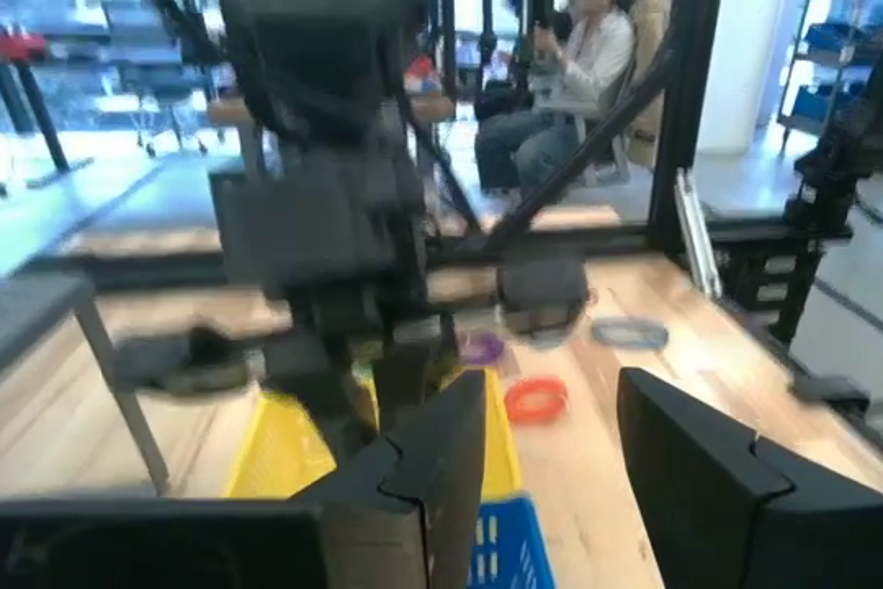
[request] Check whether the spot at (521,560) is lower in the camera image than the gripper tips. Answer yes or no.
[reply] Yes.
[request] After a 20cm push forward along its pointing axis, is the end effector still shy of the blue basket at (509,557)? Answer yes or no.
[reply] no
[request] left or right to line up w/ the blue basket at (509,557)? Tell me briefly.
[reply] My answer: left.
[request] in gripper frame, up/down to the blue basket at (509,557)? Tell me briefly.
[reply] Just 16.4cm down.
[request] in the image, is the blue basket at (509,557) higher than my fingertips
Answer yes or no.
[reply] No.
